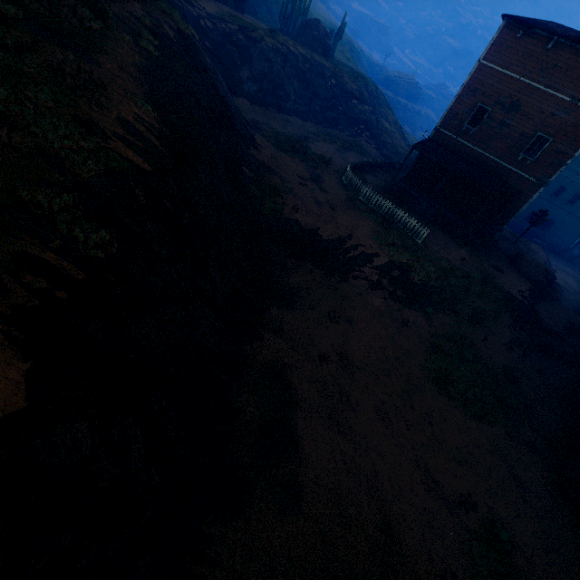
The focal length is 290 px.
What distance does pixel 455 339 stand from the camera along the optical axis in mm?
15375

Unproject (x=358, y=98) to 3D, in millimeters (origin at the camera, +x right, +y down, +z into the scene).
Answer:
(8383, -23484, 35531)

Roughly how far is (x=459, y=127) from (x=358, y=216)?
33.3ft

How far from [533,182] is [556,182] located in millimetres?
27723

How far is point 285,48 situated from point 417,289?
29969mm

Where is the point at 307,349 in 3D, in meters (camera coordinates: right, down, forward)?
(0.69, 2.32, 11.32)

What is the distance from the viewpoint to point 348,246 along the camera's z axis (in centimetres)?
1570

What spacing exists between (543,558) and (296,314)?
10911mm

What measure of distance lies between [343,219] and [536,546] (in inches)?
589

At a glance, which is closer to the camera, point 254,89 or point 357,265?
point 357,265

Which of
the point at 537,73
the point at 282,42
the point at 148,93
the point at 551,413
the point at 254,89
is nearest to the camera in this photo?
the point at 148,93

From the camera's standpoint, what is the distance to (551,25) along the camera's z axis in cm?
1653

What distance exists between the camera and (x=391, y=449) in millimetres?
9570

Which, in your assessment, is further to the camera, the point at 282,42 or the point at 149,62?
the point at 282,42

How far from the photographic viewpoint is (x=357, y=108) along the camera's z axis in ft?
114

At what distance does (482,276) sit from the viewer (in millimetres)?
18406

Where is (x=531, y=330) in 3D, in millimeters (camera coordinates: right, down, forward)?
(15186, 2536, 18234)

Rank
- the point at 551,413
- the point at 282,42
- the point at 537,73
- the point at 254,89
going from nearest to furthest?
the point at 551,413 < the point at 537,73 < the point at 254,89 < the point at 282,42

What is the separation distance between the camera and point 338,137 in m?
32.3

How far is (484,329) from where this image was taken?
16297 mm

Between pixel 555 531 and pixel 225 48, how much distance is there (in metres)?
37.0

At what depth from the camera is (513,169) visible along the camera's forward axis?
18844mm

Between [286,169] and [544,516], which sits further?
[286,169]
